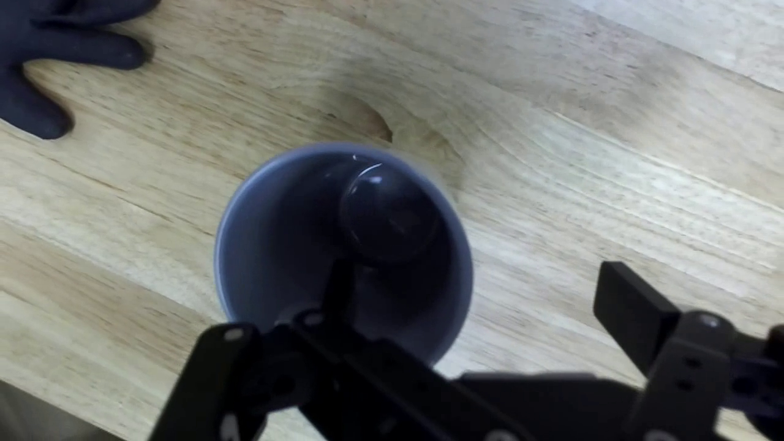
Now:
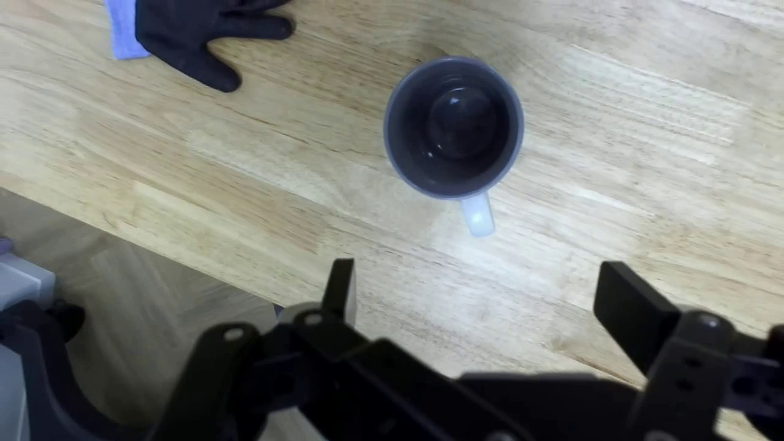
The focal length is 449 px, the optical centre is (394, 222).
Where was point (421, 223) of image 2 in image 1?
hidden
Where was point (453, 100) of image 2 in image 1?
[375, 180]
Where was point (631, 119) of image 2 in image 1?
[635, 225]
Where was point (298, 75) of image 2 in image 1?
[157, 121]
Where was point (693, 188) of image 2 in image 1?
hidden
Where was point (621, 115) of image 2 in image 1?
[621, 218]
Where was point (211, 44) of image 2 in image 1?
[28, 66]
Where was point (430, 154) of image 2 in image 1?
[340, 254]
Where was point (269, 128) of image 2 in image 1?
[115, 195]
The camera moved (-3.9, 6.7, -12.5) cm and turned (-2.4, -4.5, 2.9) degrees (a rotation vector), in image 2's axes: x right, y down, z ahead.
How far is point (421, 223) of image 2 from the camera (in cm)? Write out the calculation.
Match in image 1: hidden, so can't triangulate
Estimated depth ≈ 42.0 cm
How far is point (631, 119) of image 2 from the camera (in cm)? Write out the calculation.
Match in image 1: (635, 225)
Lens distortion: small
Corrected for the turn = (635, 225) rotated by (2.4, 4.5, -2.9) degrees = (682, 192)
Parallax in y = 192 - 119 = 73 px
Pixels from centre = 192 - 222 = -30 px
Depth = (focal length × move down - pixels from centre × move ahead) / parallax = (449 × 6.7 - (-30) × (-12.5)) / 73 = (3008.3 - 375) / 73 = 2633.3 / 73 = 36.1 cm
